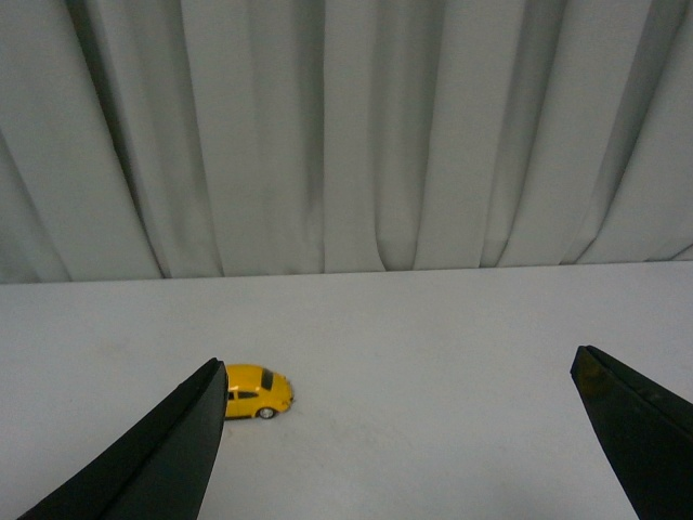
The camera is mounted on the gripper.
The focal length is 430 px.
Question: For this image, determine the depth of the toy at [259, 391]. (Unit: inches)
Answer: 14.7 inches from the camera.

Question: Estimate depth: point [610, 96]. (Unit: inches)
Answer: 16.7 inches or so.

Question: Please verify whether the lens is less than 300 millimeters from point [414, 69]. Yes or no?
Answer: no

